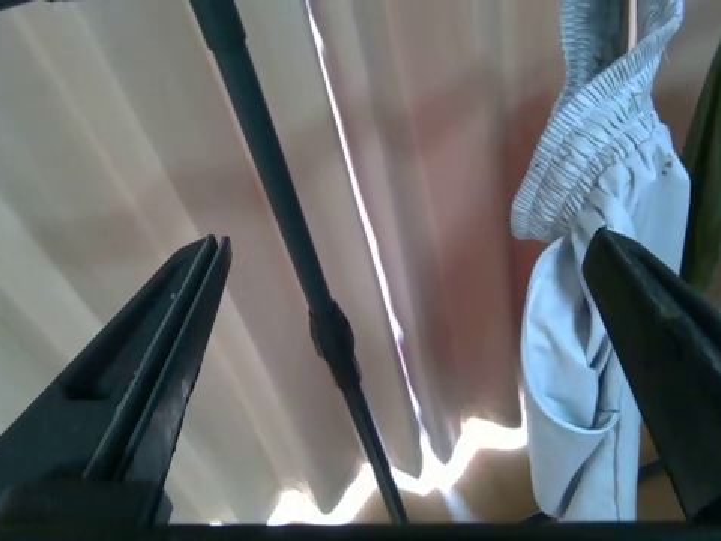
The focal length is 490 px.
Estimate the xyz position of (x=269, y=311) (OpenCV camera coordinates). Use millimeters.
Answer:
(-133, 59, 712)

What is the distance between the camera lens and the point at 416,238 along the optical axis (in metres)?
0.719

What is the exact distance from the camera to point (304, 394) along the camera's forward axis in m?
0.835

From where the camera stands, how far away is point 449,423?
1026 millimetres

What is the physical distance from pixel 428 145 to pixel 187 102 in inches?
11.75

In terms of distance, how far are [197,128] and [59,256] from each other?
0.739ft

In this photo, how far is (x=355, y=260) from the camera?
2.340 feet

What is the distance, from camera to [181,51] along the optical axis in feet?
1.606

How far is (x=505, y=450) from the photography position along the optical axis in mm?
1115

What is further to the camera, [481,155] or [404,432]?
[404,432]

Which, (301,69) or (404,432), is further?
(404,432)

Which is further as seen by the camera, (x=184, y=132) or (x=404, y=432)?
(x=404, y=432)

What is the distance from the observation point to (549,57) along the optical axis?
0.613 m

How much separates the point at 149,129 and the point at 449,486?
94.4cm

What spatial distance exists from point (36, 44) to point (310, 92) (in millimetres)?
264

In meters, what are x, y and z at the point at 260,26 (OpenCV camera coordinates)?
(-0.103, -0.252, 0.504)

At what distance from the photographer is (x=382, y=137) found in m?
0.618

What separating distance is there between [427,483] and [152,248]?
2.644 ft

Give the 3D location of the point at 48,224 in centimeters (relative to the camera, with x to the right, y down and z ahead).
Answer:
(-35.0, -5.2, 55.0)

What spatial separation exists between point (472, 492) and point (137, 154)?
954 millimetres

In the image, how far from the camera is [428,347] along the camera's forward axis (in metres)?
0.863
